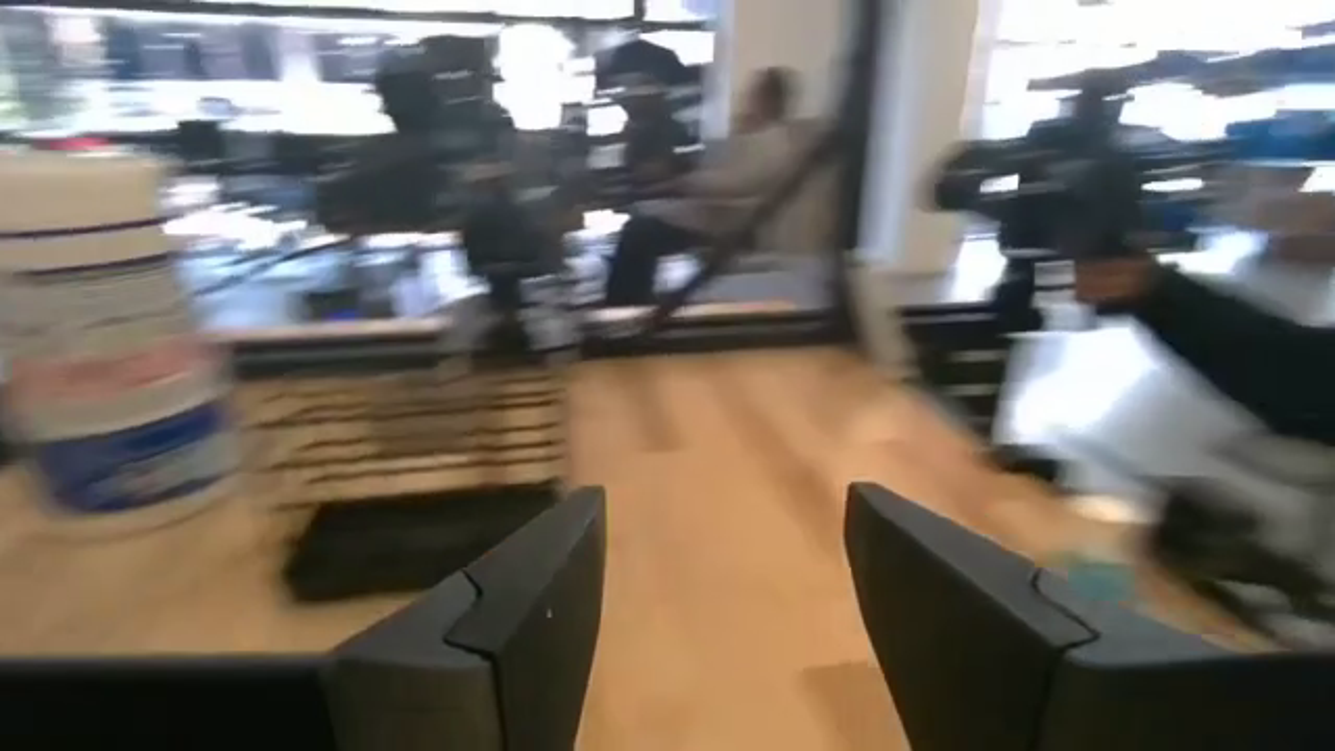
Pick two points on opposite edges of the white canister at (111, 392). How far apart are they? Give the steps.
True size ~ 20.6 cm
Edges: (59, 154), (141, 523)
Apparent size = sqrt((141 - 59)**2 + (523 - 154)**2) = 378 px
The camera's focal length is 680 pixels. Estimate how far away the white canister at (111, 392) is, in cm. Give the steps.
Depth = focal length * true size / apparent size = 680 * 20.6 / 378 = 37.1 cm
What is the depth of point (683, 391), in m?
0.620
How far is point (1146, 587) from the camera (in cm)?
36.2
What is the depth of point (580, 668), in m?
0.087
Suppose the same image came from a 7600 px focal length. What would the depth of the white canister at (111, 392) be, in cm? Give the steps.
Depth = focal length * true size / apparent size = 7600 * 20.6 / 378 = 414.2 cm
